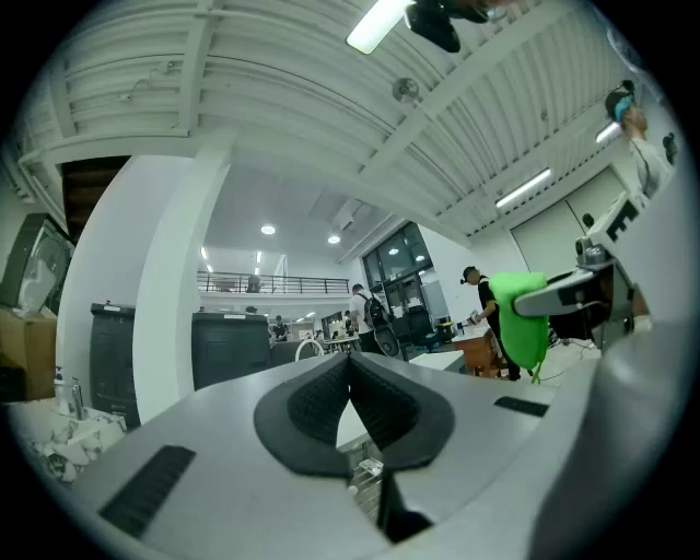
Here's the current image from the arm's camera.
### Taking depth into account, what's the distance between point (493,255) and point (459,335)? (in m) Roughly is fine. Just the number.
3.0

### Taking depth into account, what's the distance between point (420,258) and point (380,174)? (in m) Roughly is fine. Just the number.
4.3

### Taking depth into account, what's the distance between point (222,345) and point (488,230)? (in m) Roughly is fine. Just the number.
5.5

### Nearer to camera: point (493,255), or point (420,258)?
point (493,255)

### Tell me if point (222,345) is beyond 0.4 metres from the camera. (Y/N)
Y

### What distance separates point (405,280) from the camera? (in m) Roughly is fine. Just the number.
6.0

